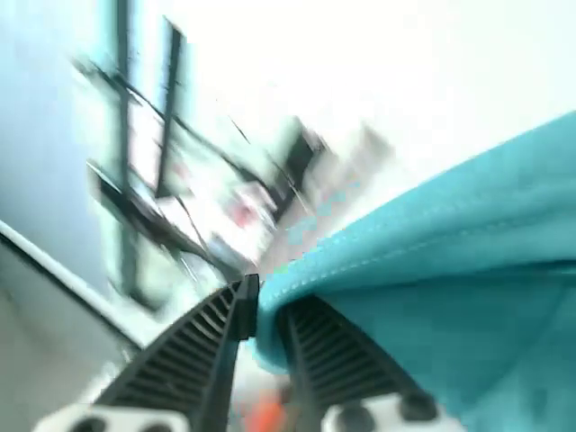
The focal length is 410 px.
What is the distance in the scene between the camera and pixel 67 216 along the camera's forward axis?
1649mm

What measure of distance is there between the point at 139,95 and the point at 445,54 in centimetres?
78.1

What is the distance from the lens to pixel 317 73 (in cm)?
60.4

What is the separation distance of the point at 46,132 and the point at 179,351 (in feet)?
4.78

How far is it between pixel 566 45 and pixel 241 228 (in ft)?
2.56

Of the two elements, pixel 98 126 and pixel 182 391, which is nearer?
pixel 182 391

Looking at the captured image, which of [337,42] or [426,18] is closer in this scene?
[426,18]

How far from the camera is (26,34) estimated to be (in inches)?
41.32

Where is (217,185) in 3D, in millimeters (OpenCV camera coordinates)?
(-173, -78, 1010)

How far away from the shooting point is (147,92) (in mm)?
986

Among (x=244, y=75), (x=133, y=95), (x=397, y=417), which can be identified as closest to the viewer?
(x=397, y=417)

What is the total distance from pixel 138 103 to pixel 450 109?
794 mm

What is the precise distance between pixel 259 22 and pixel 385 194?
1.094 ft

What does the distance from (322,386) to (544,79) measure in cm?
46.7

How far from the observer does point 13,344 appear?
2849mm

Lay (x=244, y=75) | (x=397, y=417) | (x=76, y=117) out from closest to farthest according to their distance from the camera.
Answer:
(x=397, y=417) < (x=244, y=75) < (x=76, y=117)

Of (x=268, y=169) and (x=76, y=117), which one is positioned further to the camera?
(x=76, y=117)

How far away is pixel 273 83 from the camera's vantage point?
26.48 inches

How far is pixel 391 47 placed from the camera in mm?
506

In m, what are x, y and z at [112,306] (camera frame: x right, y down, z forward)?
(-0.911, 0.466, 2.126)

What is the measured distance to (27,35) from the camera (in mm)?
1050

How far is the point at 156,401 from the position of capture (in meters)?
0.08

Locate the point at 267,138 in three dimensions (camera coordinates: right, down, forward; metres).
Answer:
(-0.036, -0.150, 0.770)
